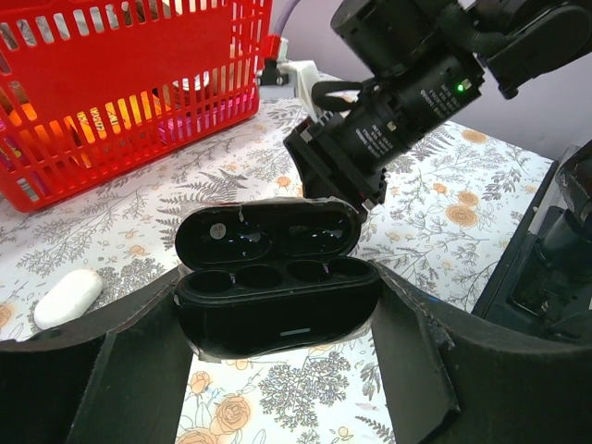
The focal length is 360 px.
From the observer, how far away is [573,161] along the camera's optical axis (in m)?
0.356

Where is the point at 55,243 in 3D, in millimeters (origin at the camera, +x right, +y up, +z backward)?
(-267, -21, -411)

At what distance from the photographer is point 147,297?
10.1 cm

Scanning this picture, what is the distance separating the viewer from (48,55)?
1.134 feet

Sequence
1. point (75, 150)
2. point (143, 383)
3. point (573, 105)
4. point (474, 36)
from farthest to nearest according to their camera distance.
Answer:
point (573, 105)
point (75, 150)
point (474, 36)
point (143, 383)

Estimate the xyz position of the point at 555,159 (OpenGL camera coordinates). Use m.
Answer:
(0.461, 0.114, -0.619)

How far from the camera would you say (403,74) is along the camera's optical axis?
26.9cm

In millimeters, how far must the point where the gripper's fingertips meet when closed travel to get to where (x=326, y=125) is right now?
186

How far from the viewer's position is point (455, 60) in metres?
0.251

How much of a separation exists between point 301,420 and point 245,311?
9.19 inches

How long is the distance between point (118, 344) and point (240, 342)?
0.126ft

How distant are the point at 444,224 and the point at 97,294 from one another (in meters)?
0.408

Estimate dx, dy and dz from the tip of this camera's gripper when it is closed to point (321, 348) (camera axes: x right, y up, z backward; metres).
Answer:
(0.032, -0.096, -0.188)

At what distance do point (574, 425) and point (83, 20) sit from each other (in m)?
0.458

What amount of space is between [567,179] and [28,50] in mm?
534

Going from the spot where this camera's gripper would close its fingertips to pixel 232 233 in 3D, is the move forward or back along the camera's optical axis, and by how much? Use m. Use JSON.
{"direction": "back", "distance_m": 0.027}

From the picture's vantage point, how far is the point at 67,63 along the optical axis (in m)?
0.362

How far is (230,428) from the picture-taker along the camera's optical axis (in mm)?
286

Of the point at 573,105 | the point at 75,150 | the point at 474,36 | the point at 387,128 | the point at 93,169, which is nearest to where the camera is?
the point at 474,36

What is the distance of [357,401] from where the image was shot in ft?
1.000

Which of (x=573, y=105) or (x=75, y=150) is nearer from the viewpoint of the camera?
(x=75, y=150)

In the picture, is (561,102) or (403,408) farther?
(561,102)

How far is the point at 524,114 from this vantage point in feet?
2.011

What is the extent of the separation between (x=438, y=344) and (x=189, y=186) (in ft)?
1.477

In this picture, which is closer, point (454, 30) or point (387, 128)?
point (454, 30)

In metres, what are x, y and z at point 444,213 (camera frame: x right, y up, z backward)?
(0.205, 0.016, -0.477)

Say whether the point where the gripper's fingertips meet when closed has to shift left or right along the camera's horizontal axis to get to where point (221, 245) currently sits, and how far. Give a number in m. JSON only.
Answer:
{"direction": "left", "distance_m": 0.021}
